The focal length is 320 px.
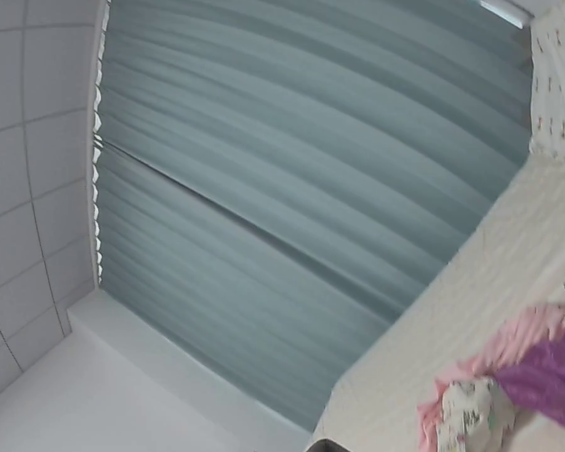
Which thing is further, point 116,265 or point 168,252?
point 116,265

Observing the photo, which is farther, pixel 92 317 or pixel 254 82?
pixel 92 317

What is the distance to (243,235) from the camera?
214.4 cm

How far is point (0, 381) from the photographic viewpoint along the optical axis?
231.4 centimetres

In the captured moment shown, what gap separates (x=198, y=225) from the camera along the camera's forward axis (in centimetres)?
228.8

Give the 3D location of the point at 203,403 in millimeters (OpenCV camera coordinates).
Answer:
(-764, 1617, 2676)

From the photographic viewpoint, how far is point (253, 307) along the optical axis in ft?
7.81

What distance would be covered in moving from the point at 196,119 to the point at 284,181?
677 mm

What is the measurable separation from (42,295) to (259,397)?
2309 mm

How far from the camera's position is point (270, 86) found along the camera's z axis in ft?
5.53

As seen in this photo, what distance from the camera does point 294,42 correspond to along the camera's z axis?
1553 mm

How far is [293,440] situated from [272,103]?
2.82 metres

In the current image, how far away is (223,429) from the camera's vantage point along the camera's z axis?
8.343 feet

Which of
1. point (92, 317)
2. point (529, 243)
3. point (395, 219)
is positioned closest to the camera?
point (529, 243)

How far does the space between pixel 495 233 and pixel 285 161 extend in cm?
116.3

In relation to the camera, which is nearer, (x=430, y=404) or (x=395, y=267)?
(x=430, y=404)

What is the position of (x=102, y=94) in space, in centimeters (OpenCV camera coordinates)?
(-131.1, -101.0, 222.2)

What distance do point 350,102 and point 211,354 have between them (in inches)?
95.74

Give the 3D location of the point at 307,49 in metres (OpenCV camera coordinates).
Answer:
(0.114, -0.867, 1.540)

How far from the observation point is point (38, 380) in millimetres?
2578

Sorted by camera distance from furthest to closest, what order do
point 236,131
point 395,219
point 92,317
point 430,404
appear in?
point 92,317
point 236,131
point 395,219
point 430,404

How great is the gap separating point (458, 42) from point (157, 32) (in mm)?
1646

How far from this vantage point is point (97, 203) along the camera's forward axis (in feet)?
8.95
